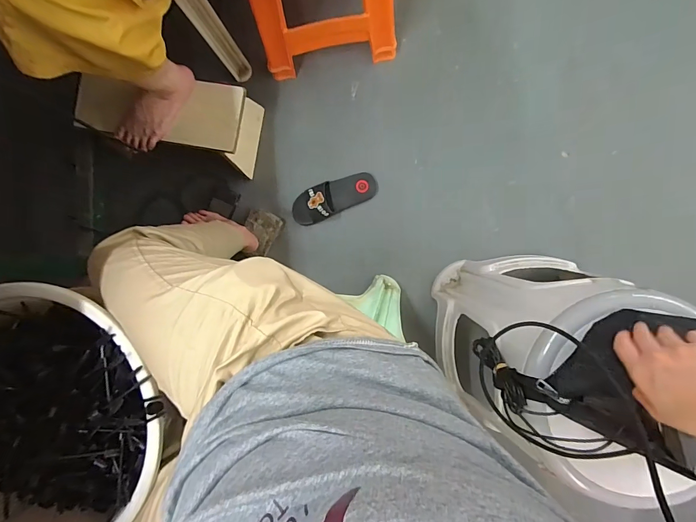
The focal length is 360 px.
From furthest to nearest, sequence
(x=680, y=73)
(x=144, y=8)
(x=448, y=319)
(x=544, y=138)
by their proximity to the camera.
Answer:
(x=680, y=73) → (x=544, y=138) → (x=448, y=319) → (x=144, y=8)

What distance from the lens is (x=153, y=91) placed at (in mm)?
753

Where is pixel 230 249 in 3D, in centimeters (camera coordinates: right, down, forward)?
(-24.9, -2.5, 76.8)

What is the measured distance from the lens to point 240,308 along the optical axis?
37.1 cm

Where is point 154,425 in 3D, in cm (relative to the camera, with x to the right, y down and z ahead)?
(-23.9, 20.3, 44.8)

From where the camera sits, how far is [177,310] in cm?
39.9

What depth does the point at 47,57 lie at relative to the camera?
501 mm

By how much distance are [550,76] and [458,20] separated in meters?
0.29

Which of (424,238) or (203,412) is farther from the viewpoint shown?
(424,238)

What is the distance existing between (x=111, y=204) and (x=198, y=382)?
741mm

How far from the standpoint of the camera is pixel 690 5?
1.39m

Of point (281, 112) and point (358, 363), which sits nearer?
point (358, 363)

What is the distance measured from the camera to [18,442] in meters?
0.44

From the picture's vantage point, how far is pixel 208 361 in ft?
1.21

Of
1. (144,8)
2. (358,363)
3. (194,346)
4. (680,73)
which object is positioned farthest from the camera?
(680,73)

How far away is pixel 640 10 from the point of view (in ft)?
4.93

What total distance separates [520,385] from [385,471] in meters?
0.40

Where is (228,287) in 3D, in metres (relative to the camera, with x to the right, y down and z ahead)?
(-0.127, 0.028, 0.384)

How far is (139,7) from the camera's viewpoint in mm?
499

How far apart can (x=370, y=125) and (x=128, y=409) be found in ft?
2.72

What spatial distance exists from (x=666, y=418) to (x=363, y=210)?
0.73 meters

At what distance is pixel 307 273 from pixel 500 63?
0.77 metres

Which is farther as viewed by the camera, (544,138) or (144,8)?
(544,138)
